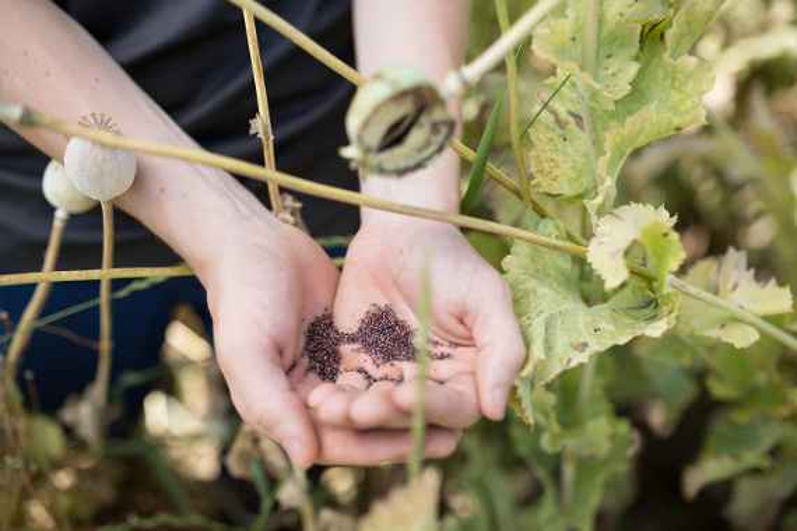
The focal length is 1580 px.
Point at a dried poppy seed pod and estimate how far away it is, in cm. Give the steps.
Pixel: (396, 123)
Endpoints: (354, 164), (434, 85)
Span in pixels = √((434 - 354)² + (164 - 85)²) = 112 px
True span ≈ 4.3 cm
Distance = focal length · true span / span in pixels = 1580 · 4.3 / 112 = 60.7 cm
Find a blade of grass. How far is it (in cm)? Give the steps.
Pixel: (422, 379)
Endpoints: (417, 479), (428, 264)
Span in pixels = √((428 - 417)² + (479 - 264)²) = 215 px
True span ≈ 8.1 cm
Distance = focal length · true span / span in pixels = 1580 · 8.1 / 215 = 59.5 cm
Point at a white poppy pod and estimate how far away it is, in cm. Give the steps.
Pixel: (99, 169)
Endpoints: (65, 154), (132, 183)
Span in pixels = √((132 - 65)² + (183 - 154)²) = 73 px
True span ≈ 3.5 cm
Distance = focal length · true span / span in pixels = 1580 · 3.5 / 73 = 75.8 cm
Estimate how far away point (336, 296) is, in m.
0.833
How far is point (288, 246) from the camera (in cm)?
82.0
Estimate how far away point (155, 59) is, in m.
0.920
